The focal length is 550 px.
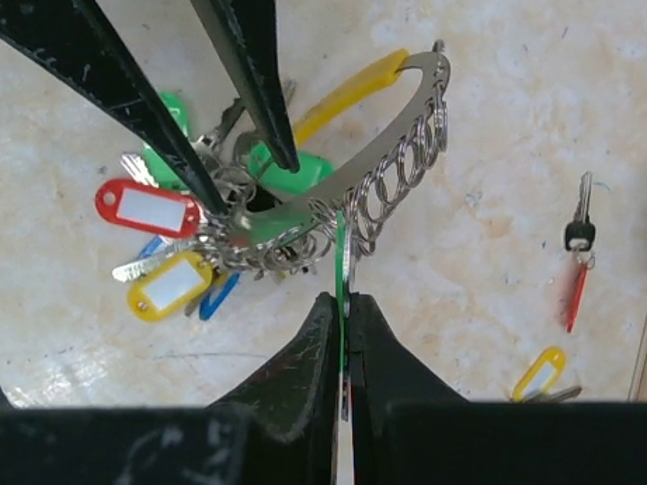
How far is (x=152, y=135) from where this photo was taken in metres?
0.14

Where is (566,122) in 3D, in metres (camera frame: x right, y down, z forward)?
(0.154, -0.076, 0.335)

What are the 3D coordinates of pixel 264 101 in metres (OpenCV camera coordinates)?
(-0.016, -0.039, 0.152)

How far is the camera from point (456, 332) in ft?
1.11

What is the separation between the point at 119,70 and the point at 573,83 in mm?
294

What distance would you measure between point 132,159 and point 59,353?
102 millimetres

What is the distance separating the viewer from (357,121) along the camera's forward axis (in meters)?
0.30

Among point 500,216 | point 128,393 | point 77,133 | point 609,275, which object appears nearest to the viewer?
point 77,133

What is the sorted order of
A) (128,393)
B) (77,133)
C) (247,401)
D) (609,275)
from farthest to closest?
(609,275) → (128,393) → (77,133) → (247,401)

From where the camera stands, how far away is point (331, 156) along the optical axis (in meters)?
0.30

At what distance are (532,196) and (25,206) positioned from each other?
10.99 inches

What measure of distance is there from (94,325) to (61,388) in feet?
0.12

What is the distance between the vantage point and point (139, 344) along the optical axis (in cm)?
28.7

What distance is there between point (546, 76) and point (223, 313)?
0.24 metres

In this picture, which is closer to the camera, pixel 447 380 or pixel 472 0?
pixel 472 0

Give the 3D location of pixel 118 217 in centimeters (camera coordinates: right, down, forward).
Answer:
(-9.7, -1.2, 26.9)

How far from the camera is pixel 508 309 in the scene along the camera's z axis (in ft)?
1.14

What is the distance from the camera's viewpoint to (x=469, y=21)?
0.30 meters

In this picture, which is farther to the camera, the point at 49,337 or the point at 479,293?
the point at 479,293

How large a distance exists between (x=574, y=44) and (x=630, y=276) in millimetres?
166

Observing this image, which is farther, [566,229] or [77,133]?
[566,229]

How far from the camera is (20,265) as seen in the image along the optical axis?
0.870 ft

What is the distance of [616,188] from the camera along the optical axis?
355 millimetres
